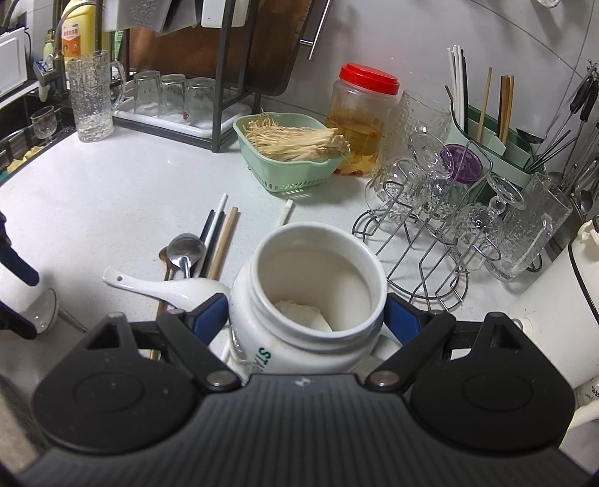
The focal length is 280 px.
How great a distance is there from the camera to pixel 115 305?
203mm

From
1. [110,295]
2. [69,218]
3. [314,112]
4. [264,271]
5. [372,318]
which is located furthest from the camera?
[314,112]

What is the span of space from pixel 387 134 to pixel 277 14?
26.5 cm

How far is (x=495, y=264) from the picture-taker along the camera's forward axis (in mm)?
324

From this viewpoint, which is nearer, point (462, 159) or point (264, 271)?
point (264, 271)

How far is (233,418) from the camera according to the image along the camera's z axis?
41 mm

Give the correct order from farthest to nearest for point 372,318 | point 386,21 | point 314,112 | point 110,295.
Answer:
point 314,112 → point 386,21 → point 110,295 → point 372,318

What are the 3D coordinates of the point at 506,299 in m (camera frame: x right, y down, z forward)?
(0.295, 0.100, 0.314)

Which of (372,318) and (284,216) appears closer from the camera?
(372,318)

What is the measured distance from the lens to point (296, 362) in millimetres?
102

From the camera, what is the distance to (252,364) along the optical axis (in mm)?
112

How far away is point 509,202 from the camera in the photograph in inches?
9.84

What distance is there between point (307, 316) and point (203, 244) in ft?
0.525

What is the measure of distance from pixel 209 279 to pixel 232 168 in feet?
0.649

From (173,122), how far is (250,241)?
0.913 ft

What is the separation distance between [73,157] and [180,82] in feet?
0.750

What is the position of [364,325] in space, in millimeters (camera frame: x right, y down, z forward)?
(24, 37, 102)

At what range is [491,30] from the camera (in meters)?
0.277

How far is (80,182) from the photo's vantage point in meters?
0.296

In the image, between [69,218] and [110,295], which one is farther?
[69,218]

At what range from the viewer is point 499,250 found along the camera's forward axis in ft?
0.886

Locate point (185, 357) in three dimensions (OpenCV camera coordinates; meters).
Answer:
(-0.030, 0.032, 0.060)

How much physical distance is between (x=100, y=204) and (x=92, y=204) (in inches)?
0.53
